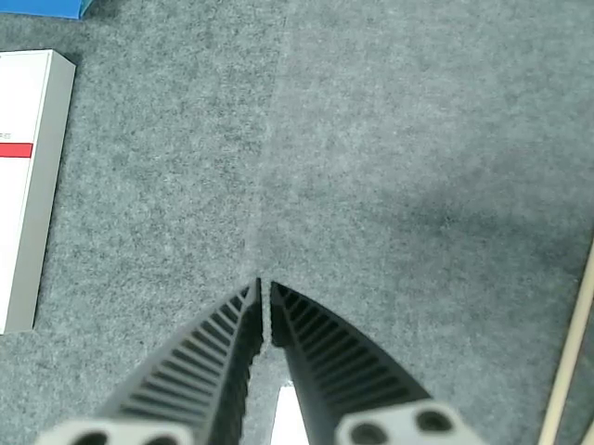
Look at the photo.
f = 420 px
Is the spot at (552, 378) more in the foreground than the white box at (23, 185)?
Yes
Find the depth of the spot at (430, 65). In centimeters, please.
23.5 centimeters
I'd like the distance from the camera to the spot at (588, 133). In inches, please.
8.3 inches
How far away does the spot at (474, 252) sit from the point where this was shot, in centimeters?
21.7 centimeters
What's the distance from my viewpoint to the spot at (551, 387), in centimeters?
20.1 centimeters
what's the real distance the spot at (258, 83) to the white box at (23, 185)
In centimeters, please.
16.2 centimeters
